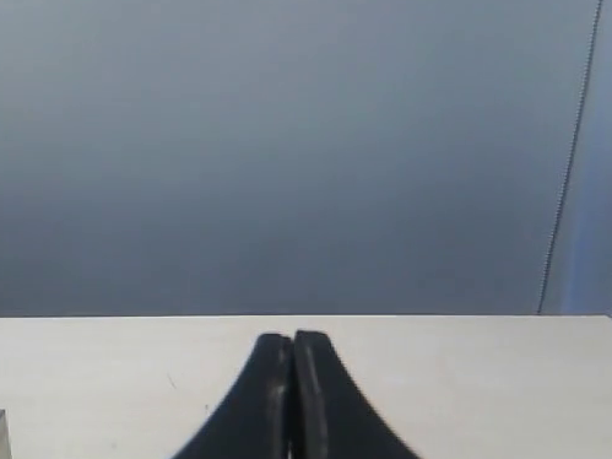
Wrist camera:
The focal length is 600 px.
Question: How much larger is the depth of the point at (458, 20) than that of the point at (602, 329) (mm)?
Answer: Around 175 millimeters deeper.

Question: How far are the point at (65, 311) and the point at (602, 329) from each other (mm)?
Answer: Close to 756 millimeters.

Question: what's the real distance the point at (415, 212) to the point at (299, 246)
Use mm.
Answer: Somewhere around 187 millimeters.

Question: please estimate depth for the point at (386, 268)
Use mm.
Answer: The depth is 970 millimeters.

